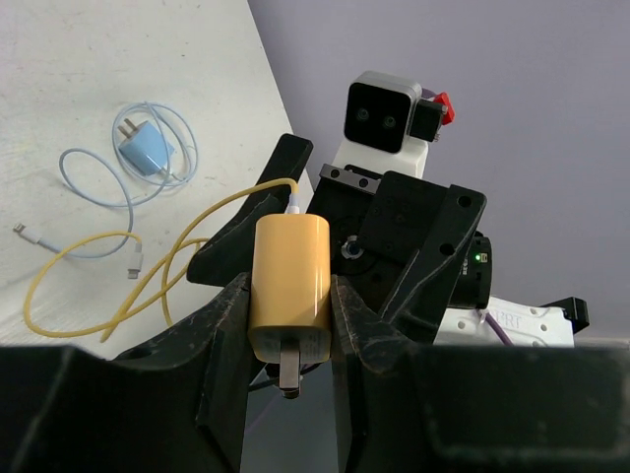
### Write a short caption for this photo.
Robot grippers and charging cables

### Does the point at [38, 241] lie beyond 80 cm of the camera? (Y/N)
N.

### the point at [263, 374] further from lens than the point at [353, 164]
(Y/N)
Y.

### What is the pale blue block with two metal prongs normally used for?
Charging devices from a wall outlet

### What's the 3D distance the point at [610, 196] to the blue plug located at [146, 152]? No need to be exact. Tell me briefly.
About 65 cm apart.

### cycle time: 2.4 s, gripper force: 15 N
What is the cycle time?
The cycle time is 2.4 seconds.

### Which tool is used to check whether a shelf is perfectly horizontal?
A spirit level

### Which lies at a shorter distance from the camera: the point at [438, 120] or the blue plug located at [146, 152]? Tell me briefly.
It's the point at [438, 120].

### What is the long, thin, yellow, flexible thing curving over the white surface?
A cable

